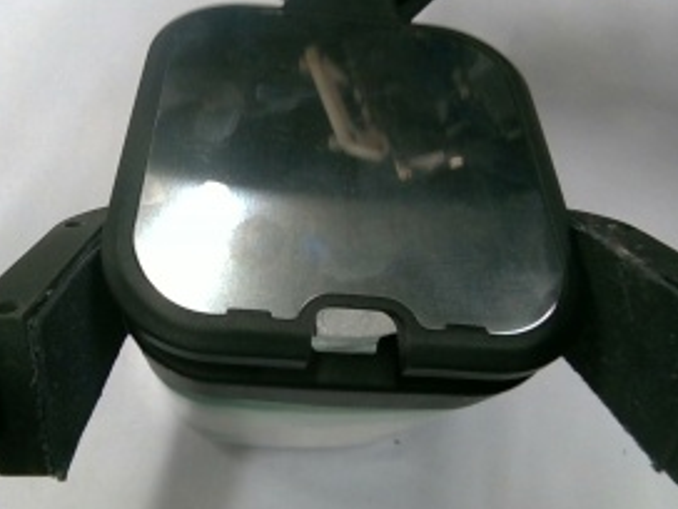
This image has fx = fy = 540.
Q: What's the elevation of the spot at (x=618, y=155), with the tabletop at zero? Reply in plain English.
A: Relative to the tabletop, the height of the spot at (x=618, y=155) is 0.0 inches.
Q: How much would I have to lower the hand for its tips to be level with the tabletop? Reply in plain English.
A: The tool tip's height over the tabletop is 2.7 inches.
